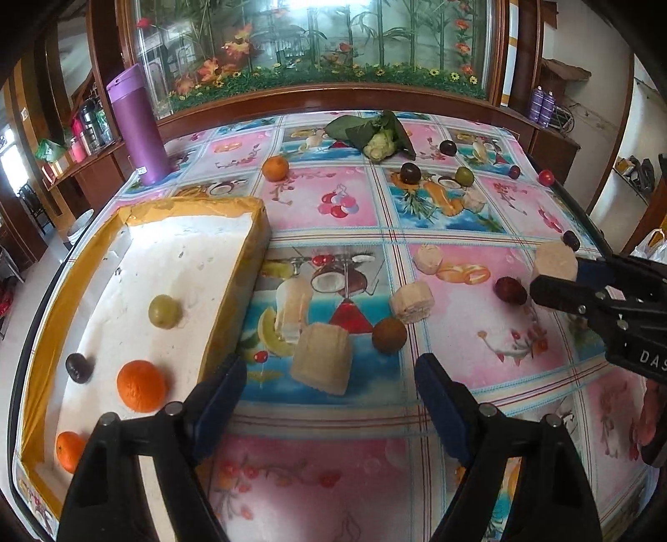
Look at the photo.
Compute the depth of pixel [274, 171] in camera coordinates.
approximately 27.4 cm

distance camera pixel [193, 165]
approximately 35.8 cm

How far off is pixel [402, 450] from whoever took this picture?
approximately 11.8 cm

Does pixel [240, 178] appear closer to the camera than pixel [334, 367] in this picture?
no

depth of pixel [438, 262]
approximately 18.1 cm

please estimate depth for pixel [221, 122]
approximately 96.9 cm

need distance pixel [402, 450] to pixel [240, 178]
approximately 33.7 cm

